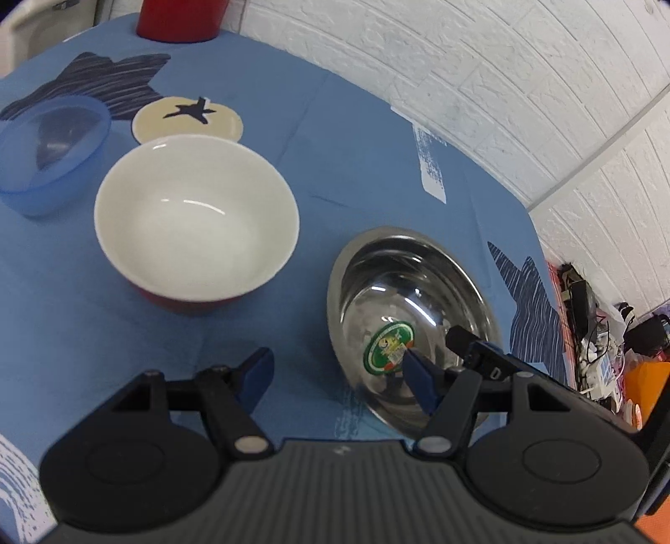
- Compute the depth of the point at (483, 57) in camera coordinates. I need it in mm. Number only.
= 367
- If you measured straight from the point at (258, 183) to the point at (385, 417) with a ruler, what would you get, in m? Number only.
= 0.148
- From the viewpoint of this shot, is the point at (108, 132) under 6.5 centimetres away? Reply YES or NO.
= NO
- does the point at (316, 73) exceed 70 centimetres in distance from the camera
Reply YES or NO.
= NO
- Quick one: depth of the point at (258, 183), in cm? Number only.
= 17.5
